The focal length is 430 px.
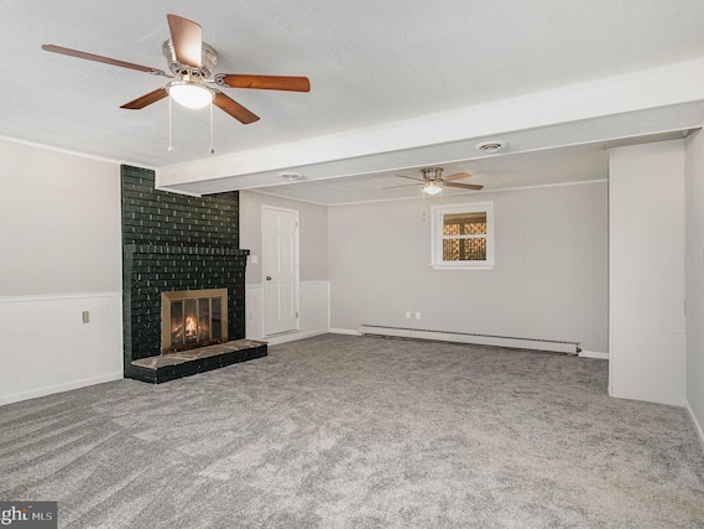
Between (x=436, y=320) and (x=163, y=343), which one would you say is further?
(x=436, y=320)

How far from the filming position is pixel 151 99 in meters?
2.47

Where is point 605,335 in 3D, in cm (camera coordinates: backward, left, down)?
(-559, -341, 95)

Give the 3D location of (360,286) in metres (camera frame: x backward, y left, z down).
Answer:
(-7.88, -0.17, 0.41)

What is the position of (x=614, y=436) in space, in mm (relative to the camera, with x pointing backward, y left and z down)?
(-3026, -1909, 1250)

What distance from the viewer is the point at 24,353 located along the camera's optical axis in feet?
13.7

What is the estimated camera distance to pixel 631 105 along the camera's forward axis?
2.62m

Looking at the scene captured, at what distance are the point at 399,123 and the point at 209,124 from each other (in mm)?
1574

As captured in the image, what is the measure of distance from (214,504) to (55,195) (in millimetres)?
3714

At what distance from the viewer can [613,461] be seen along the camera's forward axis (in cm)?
265

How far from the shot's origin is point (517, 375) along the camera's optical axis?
4.73 metres

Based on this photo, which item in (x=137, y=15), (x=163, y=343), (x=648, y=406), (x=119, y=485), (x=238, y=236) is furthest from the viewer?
(x=238, y=236)

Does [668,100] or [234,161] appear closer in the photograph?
[668,100]

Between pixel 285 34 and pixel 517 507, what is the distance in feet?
8.90

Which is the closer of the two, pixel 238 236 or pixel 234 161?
pixel 234 161

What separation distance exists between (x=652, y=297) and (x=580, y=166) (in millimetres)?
1908

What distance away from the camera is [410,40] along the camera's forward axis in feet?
7.40

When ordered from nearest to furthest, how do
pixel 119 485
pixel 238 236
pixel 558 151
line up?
pixel 119 485 < pixel 558 151 < pixel 238 236

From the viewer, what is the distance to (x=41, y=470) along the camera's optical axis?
2.69m

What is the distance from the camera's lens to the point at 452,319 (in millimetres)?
6935

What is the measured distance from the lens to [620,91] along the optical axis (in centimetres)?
264

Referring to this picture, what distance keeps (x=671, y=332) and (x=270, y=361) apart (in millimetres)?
4415

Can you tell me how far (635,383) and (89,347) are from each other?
5490 mm
